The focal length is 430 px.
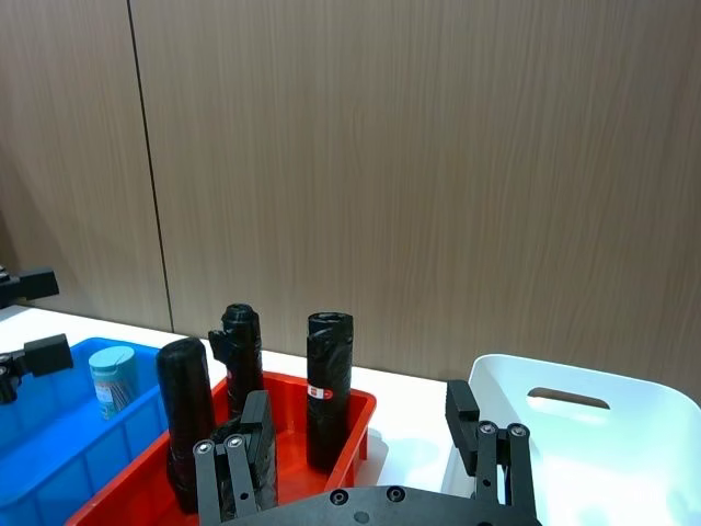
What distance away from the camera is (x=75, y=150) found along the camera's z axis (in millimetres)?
688

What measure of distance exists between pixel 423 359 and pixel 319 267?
201 mm

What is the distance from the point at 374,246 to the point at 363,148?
130mm

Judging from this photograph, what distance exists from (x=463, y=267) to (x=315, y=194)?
221 millimetres

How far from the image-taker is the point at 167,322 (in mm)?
749

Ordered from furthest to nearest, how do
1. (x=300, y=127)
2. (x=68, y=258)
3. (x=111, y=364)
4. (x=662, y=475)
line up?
(x=68, y=258) → (x=300, y=127) → (x=111, y=364) → (x=662, y=475)

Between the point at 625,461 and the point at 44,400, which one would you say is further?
the point at 44,400

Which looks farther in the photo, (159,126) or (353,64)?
(159,126)

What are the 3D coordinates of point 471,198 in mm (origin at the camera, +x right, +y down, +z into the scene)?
(150, -79, 526)

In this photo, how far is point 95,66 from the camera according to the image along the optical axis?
0.626 m

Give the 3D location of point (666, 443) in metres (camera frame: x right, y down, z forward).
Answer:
(0.301, 0.170, 0.405)

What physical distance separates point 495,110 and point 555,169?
9.5 cm

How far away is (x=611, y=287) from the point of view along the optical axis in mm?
508

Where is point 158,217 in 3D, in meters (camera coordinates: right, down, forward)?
(-0.304, -0.074, 0.687)

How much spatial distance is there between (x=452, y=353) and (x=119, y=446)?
0.419m

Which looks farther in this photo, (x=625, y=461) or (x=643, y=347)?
(x=643, y=347)

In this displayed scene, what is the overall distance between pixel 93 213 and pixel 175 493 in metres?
0.516

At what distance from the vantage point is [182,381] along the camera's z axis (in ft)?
1.182

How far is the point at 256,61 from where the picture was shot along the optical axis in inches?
22.05

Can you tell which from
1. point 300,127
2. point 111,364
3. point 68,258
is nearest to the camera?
point 111,364

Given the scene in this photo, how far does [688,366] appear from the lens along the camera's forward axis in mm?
510

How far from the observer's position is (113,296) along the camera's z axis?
76.8 centimetres

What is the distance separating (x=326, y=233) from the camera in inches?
23.81
